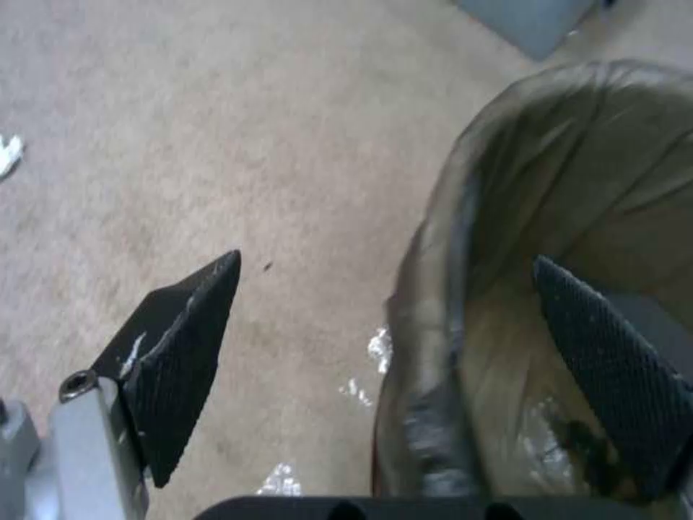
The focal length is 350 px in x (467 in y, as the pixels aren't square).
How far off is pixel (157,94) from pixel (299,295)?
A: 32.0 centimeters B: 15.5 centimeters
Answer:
A
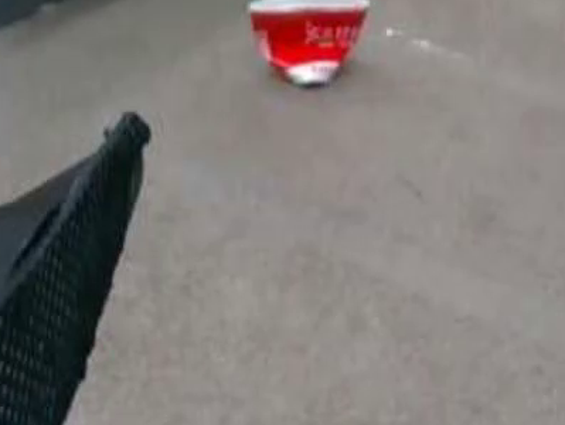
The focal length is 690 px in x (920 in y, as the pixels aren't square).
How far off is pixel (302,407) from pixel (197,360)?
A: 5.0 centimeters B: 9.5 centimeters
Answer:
B
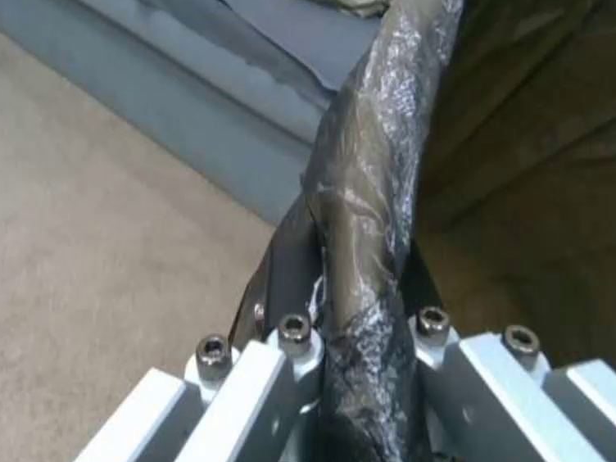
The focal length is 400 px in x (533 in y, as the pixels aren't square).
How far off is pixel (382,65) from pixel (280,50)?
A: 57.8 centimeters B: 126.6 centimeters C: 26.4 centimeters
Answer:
A
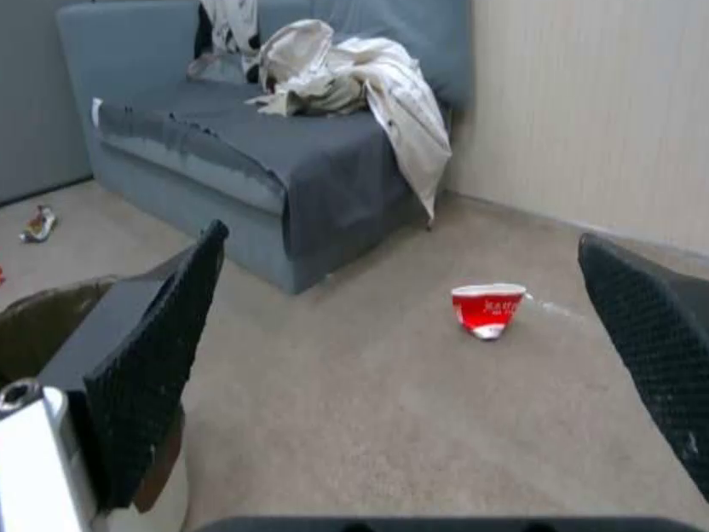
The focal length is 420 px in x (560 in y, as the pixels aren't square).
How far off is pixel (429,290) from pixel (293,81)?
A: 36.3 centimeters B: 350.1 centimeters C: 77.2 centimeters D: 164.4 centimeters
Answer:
C
